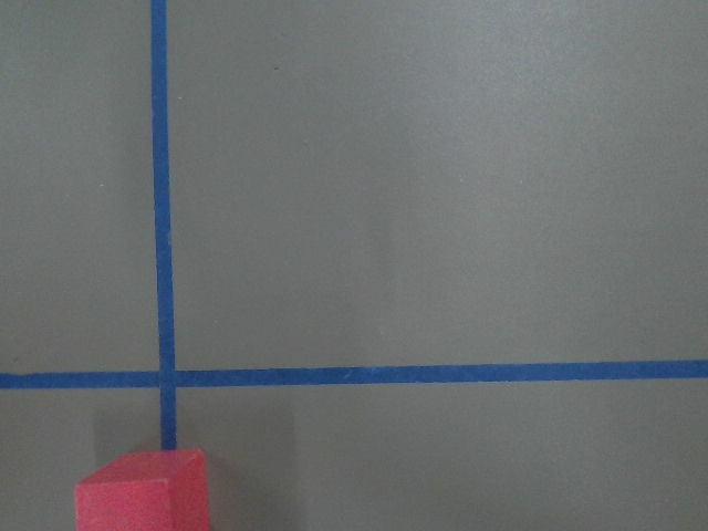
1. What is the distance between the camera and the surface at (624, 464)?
28.5 centimetres
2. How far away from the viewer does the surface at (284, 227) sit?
30.9 centimetres
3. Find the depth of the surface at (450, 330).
29.7 centimetres
